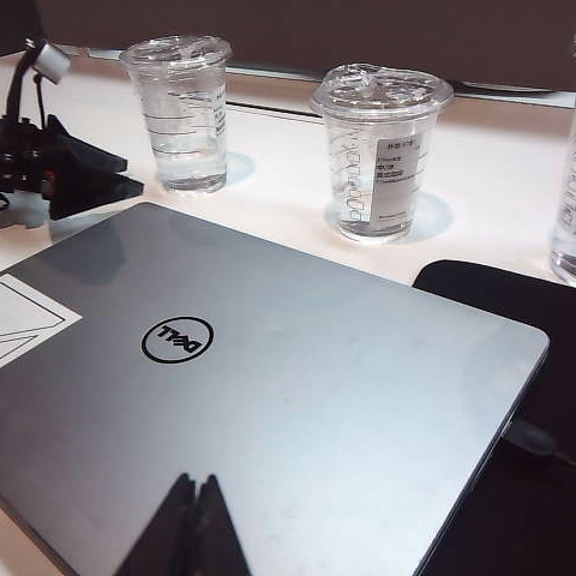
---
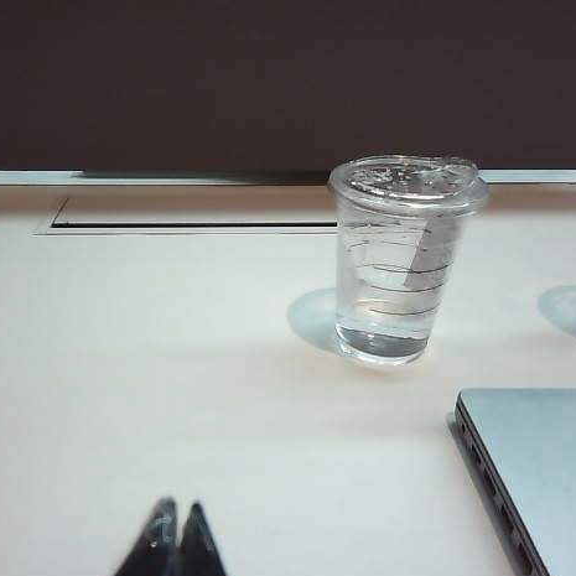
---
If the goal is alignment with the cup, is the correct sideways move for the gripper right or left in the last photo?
Right
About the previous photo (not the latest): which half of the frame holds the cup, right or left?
Right
